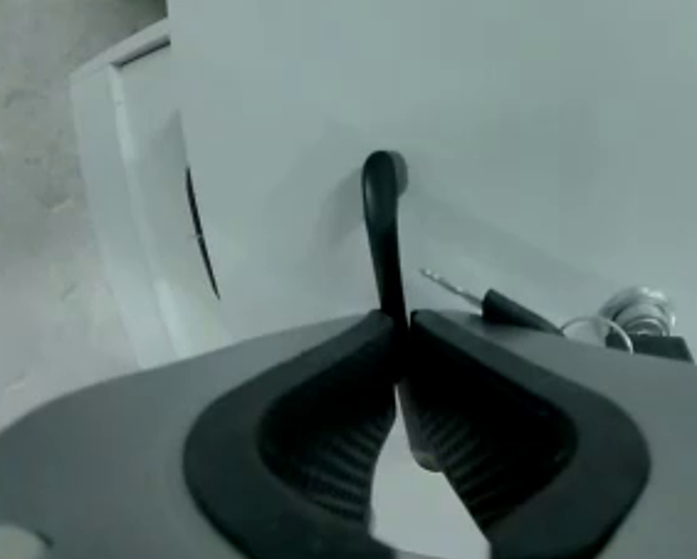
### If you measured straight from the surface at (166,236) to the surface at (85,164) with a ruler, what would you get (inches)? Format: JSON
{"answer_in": 5.1}

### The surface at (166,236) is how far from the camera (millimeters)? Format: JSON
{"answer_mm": 321}

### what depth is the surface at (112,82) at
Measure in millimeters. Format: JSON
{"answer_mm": 281}

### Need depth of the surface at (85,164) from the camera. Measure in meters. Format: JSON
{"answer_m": 0.335}

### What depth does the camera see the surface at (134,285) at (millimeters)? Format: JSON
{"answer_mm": 364}

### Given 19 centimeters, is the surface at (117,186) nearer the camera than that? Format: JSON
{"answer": false}

